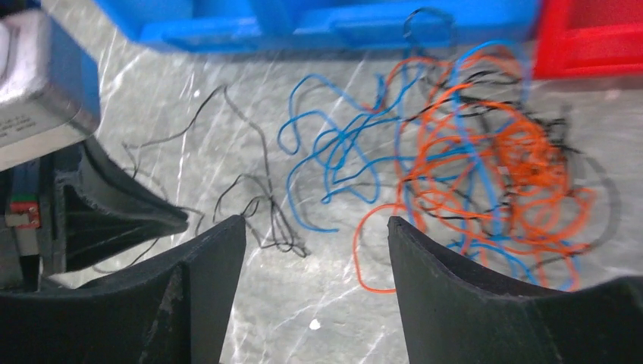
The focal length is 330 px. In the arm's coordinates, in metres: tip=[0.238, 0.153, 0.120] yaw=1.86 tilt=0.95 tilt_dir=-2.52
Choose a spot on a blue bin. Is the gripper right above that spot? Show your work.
Blue bin: pixel (192, 26)
Spot straight below the gripper: (382, 206)
Error right in the picture ≈ -0.134 m
Error up in the picture ≈ 0.139 m
Picture right, in the arm's axes = (cos(yaw), sin(yaw)) = (cos(1.86), sin(1.86)) = (-0.285, 0.958)
Picture up, in the arm's axes = (-sin(yaw), cos(yaw)) = (-0.958, -0.285)
Move = error right * picture right + error up * picture up = -0.134 * (-0.285, 0.958) + 0.139 * (-0.958, -0.285) = (-0.095, -0.168) m
Target = tip + move = (0.238, 0.153) + (-0.095, -0.168) = (0.143, -0.015) m
Length of the move = sqrt((-0.095)^2 + (-0.168)^2) = 0.193 m
Lined up (within 0.02 m)? 0.193 >= 0.02, so no
